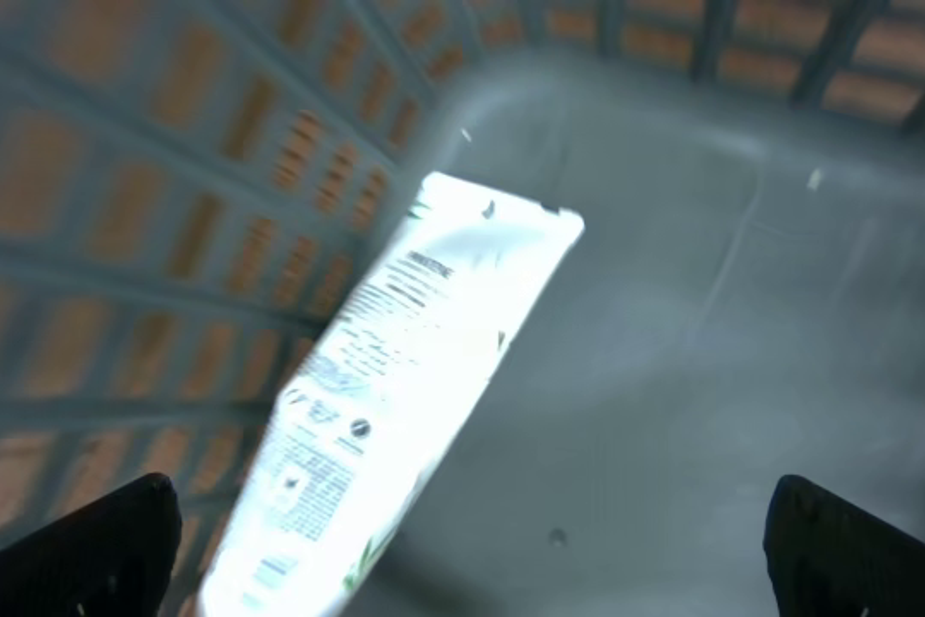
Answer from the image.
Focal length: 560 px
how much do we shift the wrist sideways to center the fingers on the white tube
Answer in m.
Left by 0.029 m
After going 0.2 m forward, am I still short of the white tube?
No
